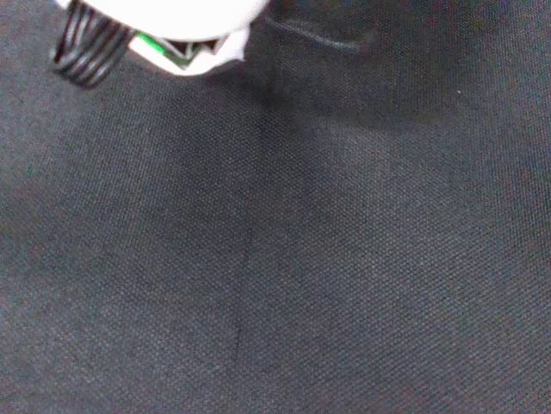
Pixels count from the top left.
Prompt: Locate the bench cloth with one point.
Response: (343, 259)

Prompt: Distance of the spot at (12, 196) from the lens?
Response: 11.4cm from the camera.

